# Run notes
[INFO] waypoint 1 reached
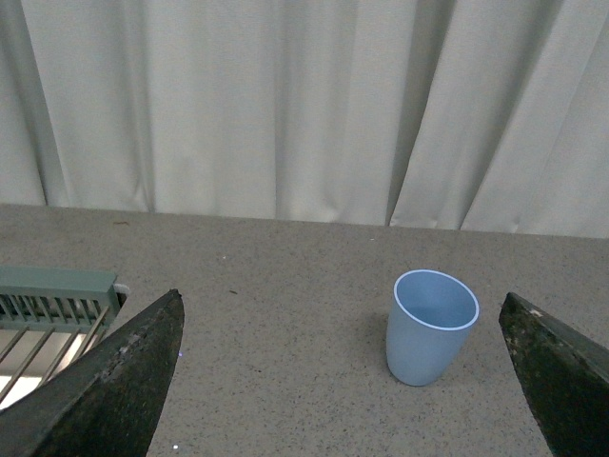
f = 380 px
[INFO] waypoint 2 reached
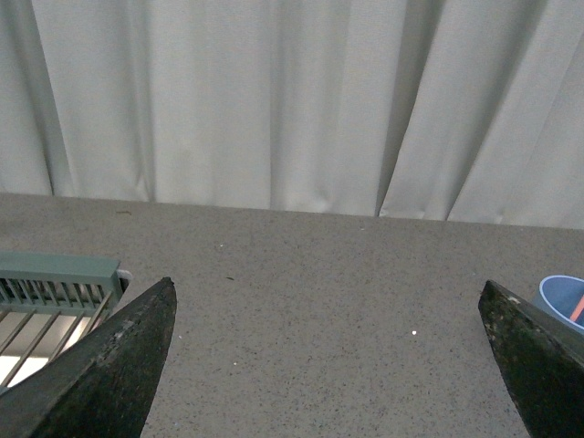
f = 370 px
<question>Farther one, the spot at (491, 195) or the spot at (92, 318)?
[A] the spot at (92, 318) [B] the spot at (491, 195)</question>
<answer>B</answer>
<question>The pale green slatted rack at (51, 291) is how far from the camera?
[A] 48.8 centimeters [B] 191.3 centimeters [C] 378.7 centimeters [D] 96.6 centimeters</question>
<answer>A</answer>
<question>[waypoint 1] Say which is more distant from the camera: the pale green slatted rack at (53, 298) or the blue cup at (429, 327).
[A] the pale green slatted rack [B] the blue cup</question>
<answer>A</answer>
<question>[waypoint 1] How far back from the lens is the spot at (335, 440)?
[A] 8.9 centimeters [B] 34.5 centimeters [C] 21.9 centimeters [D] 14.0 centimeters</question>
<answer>B</answer>
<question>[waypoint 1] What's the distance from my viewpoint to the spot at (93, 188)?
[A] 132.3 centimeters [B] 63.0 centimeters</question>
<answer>B</answer>
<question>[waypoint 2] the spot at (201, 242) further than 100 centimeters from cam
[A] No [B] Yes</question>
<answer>A</answer>
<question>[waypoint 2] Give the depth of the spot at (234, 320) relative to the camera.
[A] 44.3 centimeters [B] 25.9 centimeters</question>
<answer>A</answer>
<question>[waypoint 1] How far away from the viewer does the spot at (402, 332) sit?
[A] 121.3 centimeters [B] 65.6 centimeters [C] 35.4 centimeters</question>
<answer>C</answer>
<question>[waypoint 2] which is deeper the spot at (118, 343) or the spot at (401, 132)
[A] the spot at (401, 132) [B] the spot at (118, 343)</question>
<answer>A</answer>
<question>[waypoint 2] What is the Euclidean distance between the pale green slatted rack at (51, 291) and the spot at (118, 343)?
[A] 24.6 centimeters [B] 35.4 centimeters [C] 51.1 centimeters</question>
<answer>C</answer>
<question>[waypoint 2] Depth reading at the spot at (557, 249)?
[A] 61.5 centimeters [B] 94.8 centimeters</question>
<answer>A</answer>
